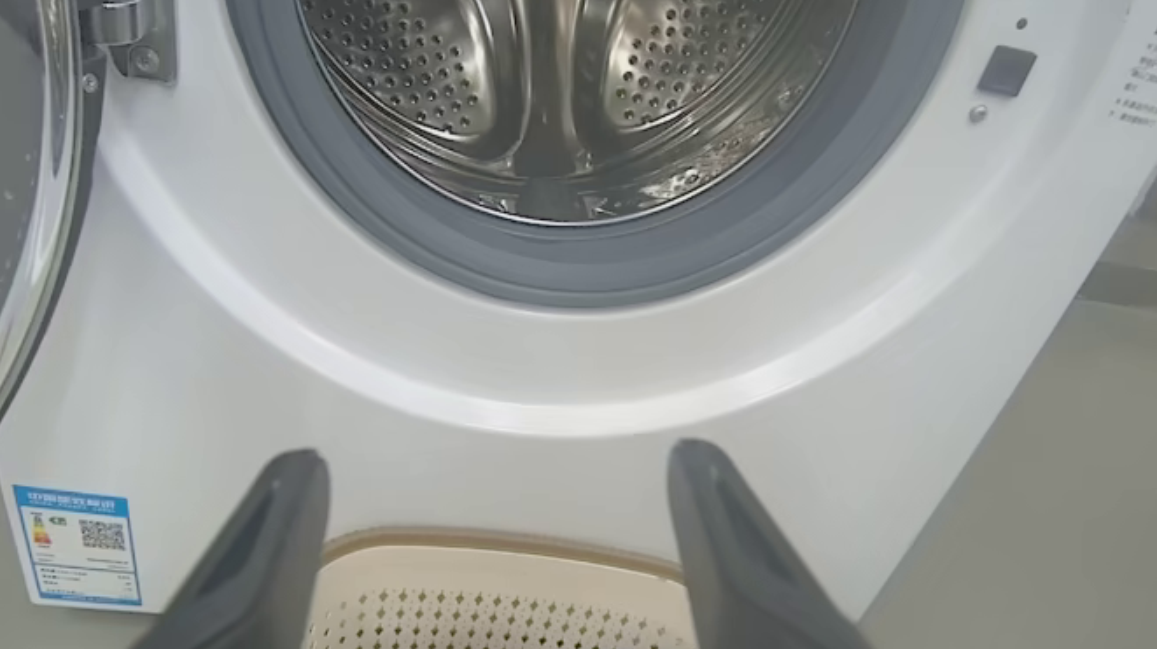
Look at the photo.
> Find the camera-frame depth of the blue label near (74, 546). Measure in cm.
53.7 centimetres
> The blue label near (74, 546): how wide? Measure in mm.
70 millimetres
